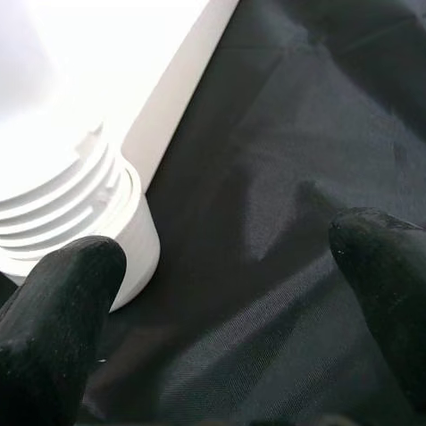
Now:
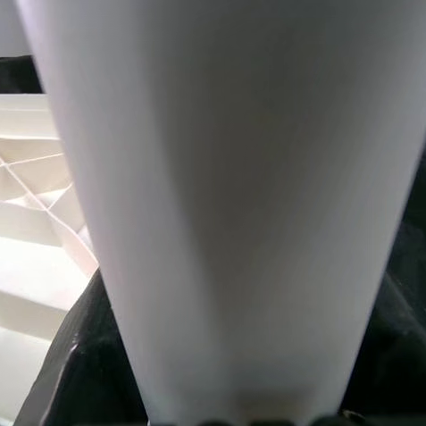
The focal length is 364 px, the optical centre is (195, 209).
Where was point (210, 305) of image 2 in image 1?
out of view
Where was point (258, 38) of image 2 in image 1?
out of view
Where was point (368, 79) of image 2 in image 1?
out of view
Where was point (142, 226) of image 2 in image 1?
out of view
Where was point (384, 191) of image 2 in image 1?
out of view
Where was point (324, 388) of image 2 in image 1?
out of view
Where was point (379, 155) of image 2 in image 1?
out of view
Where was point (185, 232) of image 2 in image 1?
out of view
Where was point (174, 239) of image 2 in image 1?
out of view
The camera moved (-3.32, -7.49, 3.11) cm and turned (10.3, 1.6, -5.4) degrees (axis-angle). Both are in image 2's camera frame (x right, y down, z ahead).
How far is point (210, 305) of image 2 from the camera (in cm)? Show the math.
Same point in image 1: out of view, so can't triangulate
Depth by eye ≈ 5.4 cm
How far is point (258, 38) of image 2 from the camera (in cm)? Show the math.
Same point in image 1: out of view, so can't triangulate
Depth by eye ≈ 3.6 cm
